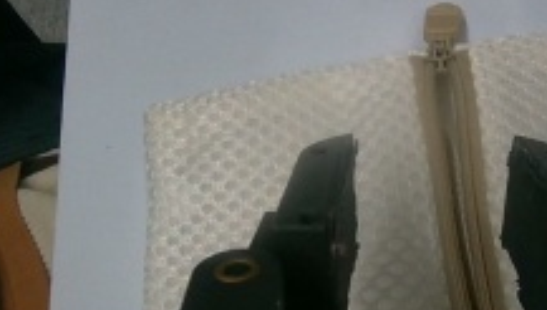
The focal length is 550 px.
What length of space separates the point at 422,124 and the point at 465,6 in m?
0.040

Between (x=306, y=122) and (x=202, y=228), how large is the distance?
3.9 cm

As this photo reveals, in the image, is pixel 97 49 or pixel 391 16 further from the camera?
pixel 97 49

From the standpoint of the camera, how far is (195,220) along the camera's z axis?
0.489 feet

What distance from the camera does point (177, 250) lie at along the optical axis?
0.486 feet

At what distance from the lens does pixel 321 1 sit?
0.542ft

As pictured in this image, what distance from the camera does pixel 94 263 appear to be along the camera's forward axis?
0.510 ft

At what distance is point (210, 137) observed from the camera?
154mm

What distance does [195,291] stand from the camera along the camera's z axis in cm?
6.9

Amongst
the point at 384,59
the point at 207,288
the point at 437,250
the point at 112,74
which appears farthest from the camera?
the point at 112,74

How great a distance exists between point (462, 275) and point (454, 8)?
3.03 inches

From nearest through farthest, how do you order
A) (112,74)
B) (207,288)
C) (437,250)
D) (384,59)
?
(207,288), (437,250), (384,59), (112,74)

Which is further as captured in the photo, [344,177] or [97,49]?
[97,49]

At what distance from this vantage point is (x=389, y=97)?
146mm

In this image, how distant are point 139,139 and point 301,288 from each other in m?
0.100

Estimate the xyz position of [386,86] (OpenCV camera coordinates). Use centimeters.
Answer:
(3.1, -1.9, 14.8)

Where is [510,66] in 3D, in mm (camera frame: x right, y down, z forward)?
(65, -24, 141)

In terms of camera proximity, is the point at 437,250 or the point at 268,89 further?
the point at 268,89

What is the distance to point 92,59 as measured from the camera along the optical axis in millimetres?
179

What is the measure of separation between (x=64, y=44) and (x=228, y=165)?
0.306 m

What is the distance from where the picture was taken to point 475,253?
0.128 meters

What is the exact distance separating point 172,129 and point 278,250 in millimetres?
90

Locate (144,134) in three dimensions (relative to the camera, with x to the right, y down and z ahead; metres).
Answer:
(-0.035, -0.006, 0.163)
